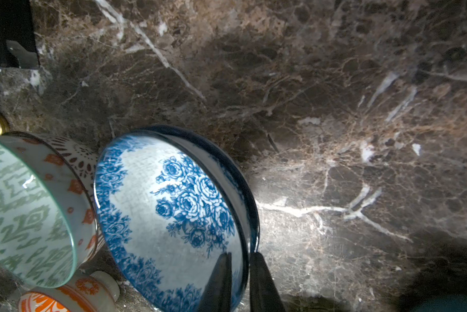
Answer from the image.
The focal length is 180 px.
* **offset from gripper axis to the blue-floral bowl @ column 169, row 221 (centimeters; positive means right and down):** (-6, 3)
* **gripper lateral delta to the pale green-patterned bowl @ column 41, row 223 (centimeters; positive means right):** -19
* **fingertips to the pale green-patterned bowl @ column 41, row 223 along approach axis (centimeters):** 6
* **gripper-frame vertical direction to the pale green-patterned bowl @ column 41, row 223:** down
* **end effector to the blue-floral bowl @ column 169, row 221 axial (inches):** 2
